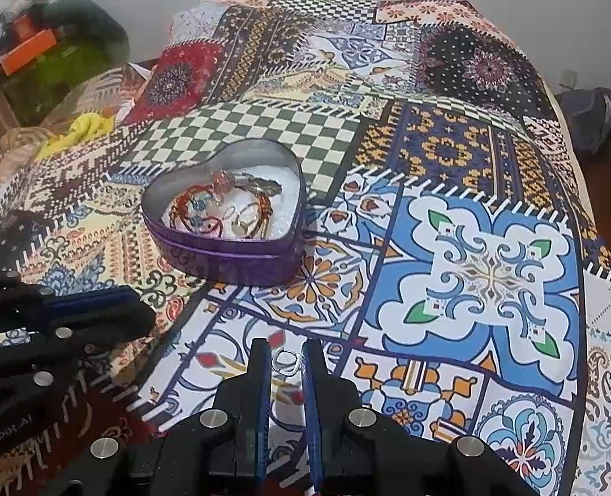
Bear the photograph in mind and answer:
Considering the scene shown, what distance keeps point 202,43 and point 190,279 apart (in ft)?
1.900

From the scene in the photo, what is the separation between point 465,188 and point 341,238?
10.4cm

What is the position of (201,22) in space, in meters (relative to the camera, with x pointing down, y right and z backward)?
(-0.467, -0.202, -0.586)

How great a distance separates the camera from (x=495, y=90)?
0.481 m

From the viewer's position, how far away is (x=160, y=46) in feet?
4.712

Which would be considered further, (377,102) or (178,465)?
(377,102)

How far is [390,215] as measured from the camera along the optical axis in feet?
0.720

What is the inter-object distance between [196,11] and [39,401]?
2.558 feet

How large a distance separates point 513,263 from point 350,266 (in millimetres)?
104

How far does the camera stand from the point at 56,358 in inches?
3.94

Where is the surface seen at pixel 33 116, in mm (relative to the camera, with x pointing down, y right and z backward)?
(-703, -1365, -1292)

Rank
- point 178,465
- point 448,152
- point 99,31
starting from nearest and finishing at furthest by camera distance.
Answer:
point 178,465, point 448,152, point 99,31

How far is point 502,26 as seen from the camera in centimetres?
104.9

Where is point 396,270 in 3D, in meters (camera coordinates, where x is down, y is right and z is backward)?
(0.012, 0.051, -0.192)

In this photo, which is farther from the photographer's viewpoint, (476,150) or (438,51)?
(438,51)

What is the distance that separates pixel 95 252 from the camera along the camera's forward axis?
222 mm

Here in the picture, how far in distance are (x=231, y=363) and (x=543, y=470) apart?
0.160 metres

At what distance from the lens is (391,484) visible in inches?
2.24

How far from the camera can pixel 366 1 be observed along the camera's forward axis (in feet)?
2.258

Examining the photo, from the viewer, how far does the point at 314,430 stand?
78 mm

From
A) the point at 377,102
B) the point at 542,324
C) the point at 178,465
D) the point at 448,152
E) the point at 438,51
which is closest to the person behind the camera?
the point at 178,465

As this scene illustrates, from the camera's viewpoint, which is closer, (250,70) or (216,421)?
(216,421)

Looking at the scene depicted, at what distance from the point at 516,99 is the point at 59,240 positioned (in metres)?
0.637
